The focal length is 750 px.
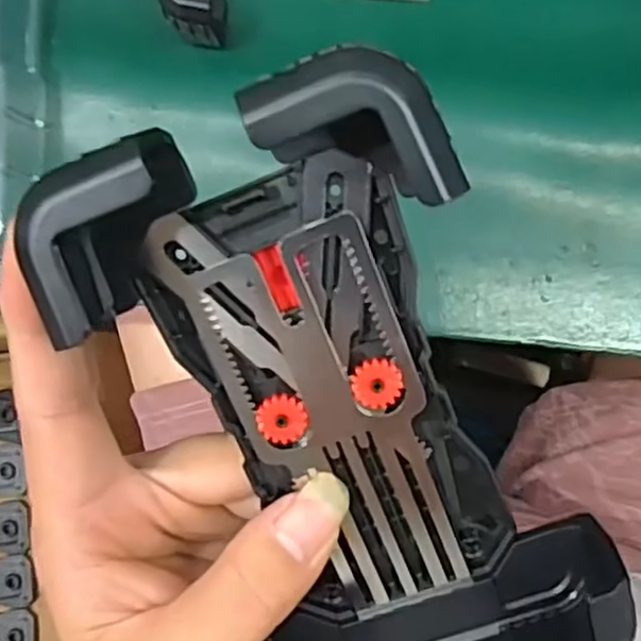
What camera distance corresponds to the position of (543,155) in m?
0.339

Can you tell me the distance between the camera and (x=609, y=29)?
0.343 m

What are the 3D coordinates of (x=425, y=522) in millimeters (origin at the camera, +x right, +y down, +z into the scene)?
(26, 51, 181)

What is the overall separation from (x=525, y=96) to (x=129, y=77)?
18.2 cm

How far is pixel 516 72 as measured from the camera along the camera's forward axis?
0.342 meters

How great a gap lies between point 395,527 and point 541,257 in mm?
195

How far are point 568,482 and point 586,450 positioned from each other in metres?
0.031

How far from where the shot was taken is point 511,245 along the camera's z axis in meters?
0.341

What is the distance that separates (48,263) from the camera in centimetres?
13.9

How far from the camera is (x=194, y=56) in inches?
14.52

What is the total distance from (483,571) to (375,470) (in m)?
0.039

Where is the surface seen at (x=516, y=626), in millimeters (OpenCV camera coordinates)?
(50, 78, 181)

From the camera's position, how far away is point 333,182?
16.6 centimetres

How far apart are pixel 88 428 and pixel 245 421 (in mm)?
36

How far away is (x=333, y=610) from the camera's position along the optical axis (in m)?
0.188

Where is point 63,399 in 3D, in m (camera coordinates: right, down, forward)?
(-0.058, 0.019, 0.168)

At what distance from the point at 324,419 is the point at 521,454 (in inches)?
18.09

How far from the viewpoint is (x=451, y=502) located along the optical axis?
183mm
